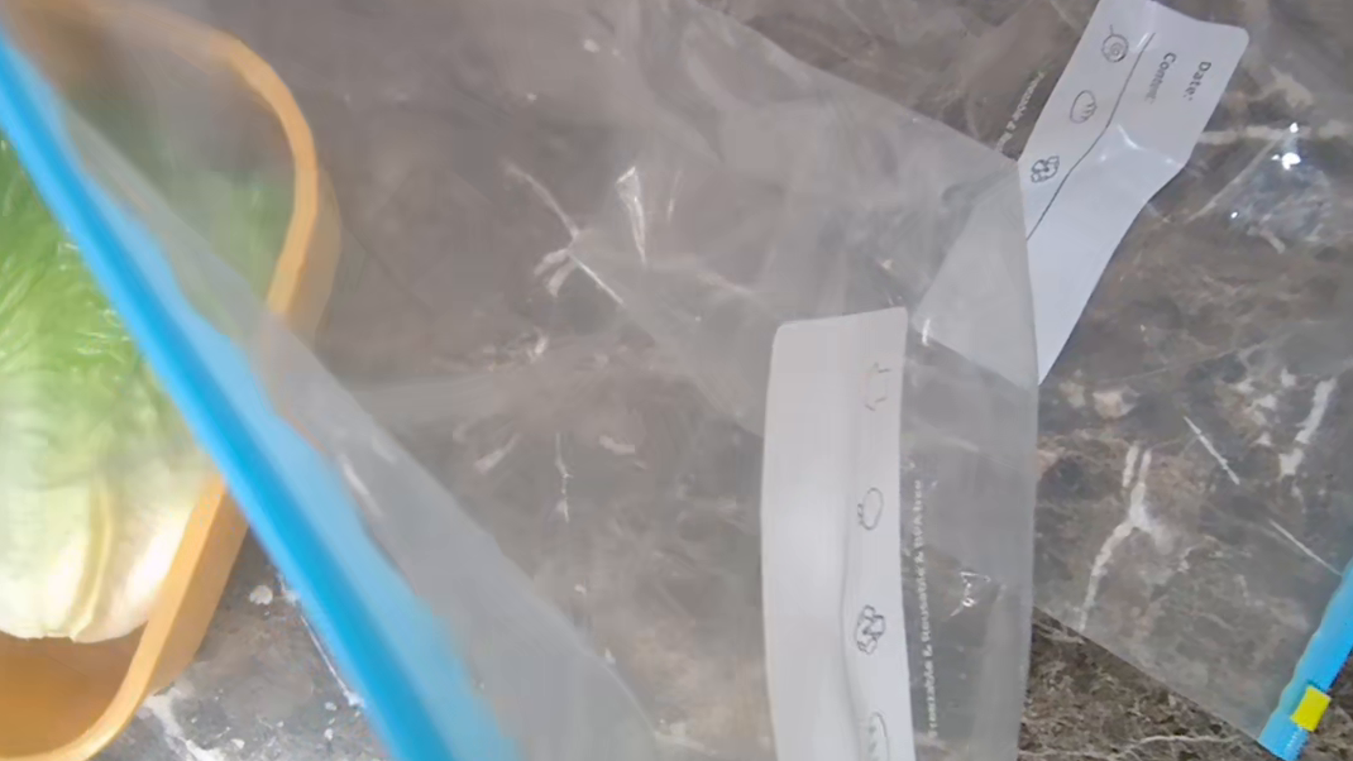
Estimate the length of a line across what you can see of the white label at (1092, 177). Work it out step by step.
Real span ≈ 4.9 cm
Edge pixels: (1027, 143), (1144, 205)
Apparent span = sqrt((1144 - 1027)^2 + (205 - 143)^2) = 132 px
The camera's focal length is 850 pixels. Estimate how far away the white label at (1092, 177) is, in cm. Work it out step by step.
Distance from the camera = focal length * real span / apparent span = 850 * 4.9 / 132 = 31.6 cm
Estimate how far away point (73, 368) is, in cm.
27.2
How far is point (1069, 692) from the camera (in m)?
0.326
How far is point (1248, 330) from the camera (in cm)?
32.2
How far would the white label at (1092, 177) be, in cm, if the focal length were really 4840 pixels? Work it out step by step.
Distance from the camera = focal length * real span / apparent span = 4840 * 4.9 / 132 = 179.7 cm
